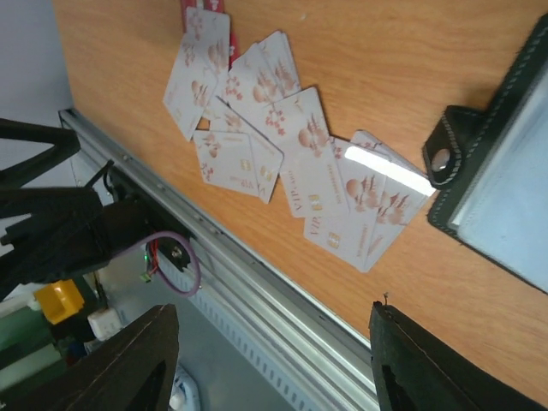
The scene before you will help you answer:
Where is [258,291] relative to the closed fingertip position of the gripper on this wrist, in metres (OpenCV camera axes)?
(-0.014, 0.055, 0.244)

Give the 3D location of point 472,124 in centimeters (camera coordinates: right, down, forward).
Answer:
(9.2, -3.6, 15.3)

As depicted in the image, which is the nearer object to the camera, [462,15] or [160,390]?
[160,390]

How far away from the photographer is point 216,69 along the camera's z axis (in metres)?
0.27

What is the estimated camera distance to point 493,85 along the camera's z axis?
145mm

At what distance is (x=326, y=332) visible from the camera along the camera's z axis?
29.6 cm

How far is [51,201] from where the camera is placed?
0.573 feet

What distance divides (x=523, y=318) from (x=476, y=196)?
71 millimetres

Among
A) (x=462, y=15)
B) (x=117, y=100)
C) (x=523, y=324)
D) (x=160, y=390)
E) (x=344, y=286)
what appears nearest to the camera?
(x=160, y=390)

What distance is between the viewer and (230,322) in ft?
1.31

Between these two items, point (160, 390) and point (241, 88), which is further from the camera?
point (241, 88)

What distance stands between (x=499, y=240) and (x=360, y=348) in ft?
0.55

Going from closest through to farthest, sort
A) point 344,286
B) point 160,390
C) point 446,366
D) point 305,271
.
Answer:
1. point 446,366
2. point 160,390
3. point 344,286
4. point 305,271

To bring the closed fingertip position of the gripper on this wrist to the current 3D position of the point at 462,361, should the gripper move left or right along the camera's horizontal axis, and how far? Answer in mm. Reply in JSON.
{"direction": "right", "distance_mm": 35}

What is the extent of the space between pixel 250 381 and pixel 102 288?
0.60 meters

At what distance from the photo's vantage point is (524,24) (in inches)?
5.18

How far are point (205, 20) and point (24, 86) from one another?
0.47 m

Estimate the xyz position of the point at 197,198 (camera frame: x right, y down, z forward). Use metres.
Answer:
(-0.081, -0.005, 0.367)

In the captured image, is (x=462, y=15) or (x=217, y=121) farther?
(x=217, y=121)

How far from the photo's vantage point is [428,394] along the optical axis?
64mm

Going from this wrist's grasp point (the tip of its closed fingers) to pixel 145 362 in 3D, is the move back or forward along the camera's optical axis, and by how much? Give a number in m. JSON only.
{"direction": "back", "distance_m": 0.019}

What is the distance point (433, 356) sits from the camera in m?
0.06

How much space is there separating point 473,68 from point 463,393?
5.65 inches

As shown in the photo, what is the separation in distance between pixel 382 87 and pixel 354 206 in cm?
7.5

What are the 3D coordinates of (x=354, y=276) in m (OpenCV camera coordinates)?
(0.060, 0.053, 0.243)

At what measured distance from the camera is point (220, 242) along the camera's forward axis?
375mm

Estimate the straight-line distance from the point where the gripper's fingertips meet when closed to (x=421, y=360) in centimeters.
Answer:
4.1
